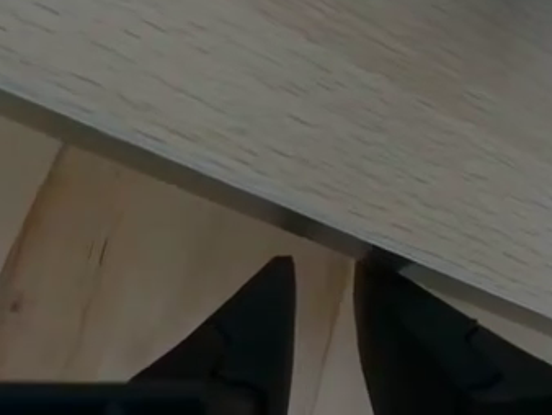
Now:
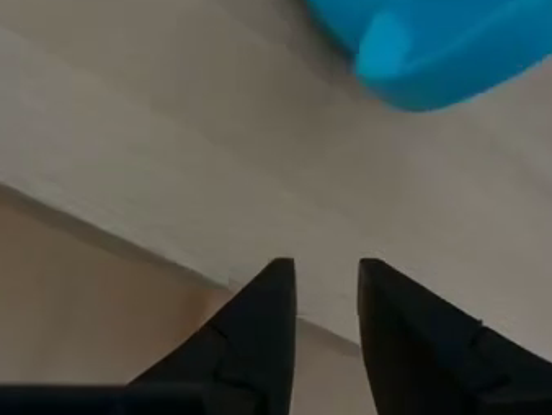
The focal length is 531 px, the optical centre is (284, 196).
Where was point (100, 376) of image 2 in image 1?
hidden
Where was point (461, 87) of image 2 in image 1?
moved
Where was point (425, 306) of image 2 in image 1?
on the gripper
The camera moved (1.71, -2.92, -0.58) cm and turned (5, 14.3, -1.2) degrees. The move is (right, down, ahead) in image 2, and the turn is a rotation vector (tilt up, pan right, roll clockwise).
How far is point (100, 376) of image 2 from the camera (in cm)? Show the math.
Match in image 1: hidden, so can't triangulate
Depth ≈ 24.1 cm
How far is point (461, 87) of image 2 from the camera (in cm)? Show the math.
Match in image 1: it moved, so can't triangulate
Depth ≈ 11.1 cm
